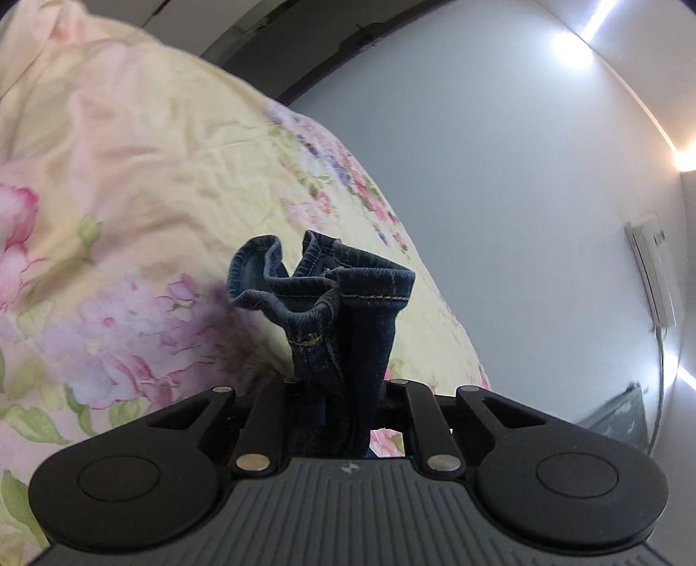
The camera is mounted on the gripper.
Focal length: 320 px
Question: distance from camera to pixel column 613, row 167? No need to be exact.
Answer: 1.6 m

Question: distance from camera to pixel column 462, row 262? No need to be exact.
Answer: 2.0 m

Question: distance from camera to pixel column 472, row 166? No need to be exact.
Answer: 1.9 m

Question: distance from camera to pixel column 490, row 344? No need to be exact.
Answer: 2.1 m

Question: distance from camera to pixel column 478, row 265? No need to be exact.
Answer: 2.0 m

